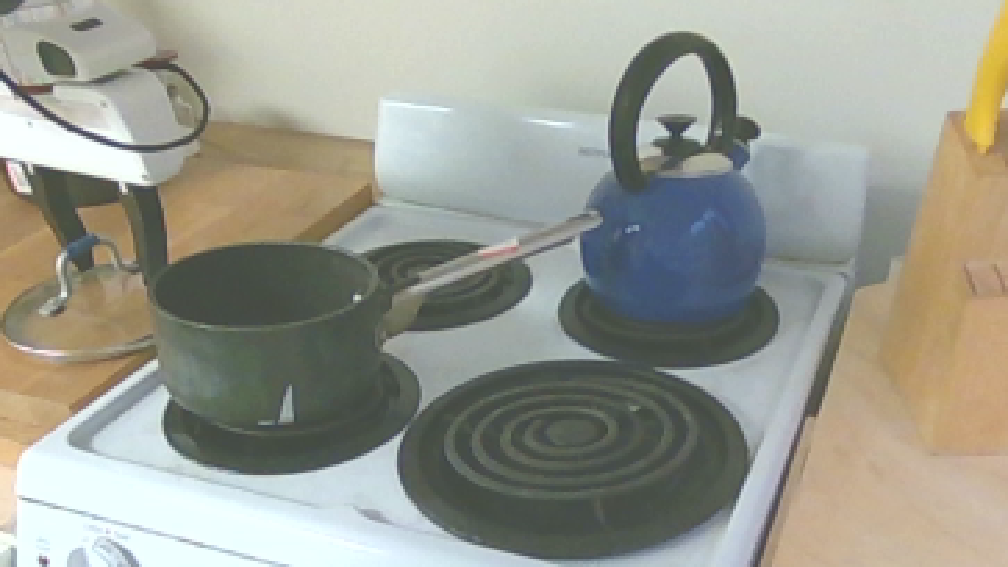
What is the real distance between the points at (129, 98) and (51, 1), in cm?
8.0
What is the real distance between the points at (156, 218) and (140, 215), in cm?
1.7
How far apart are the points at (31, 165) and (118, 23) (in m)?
0.159
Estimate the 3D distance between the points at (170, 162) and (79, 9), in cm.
11.7
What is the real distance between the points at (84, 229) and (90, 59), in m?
0.203
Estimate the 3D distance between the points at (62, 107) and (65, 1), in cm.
7.6
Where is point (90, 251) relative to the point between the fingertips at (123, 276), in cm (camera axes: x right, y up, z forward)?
-3.4, 2.3, 1.4
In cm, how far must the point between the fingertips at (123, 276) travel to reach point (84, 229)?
5.3
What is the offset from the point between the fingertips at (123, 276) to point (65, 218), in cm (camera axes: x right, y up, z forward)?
-4.2, 4.5, -1.3
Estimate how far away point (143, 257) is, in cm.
83.5
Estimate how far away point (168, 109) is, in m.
0.768
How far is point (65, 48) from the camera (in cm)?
72.1
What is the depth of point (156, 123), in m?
0.761
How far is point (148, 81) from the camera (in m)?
0.756
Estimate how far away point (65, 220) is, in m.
0.870
